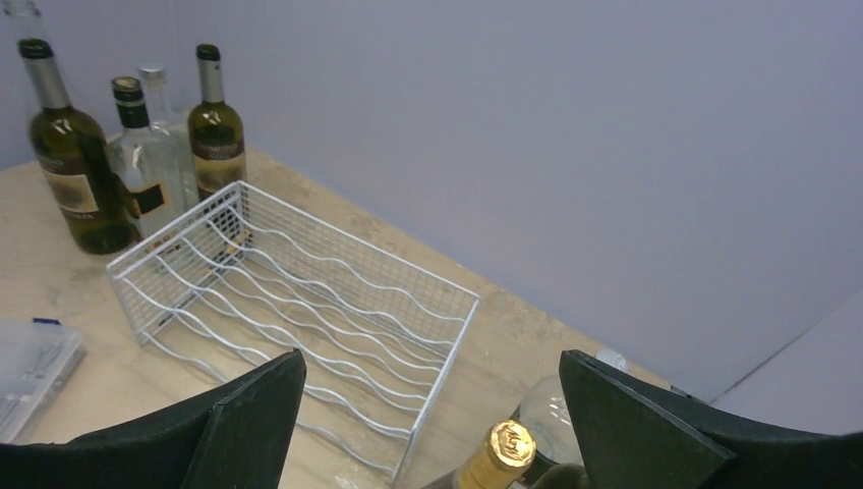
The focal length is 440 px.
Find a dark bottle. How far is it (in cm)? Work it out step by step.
Pixel: (214, 119)
Edges: (188, 124), (238, 116)
Size in pixels = √((238 - 188)² + (124 - 116)²) = 51 px
Physical size ≈ 6.7 cm
Depth = focal length × physical size / size in pixels = 440 × 6.7 / 51 = 57.8 cm
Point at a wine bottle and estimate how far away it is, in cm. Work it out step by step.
Pixel: (67, 138)
Edges: (30, 39), (110, 253)
Size in pixels = √((110 - 30)² + (253 - 39)²) = 228 px
Physical size ≈ 29.0 cm
Depth = focal length × physical size / size in pixels = 440 × 29.0 / 228 = 56.0 cm
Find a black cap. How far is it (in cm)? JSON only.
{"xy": [208, 53], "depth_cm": 55.8}
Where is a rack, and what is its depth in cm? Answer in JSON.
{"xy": [252, 279], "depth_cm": 66.9}
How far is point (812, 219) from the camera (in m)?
0.522
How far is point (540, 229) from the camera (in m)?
0.710
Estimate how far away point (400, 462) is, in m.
0.522
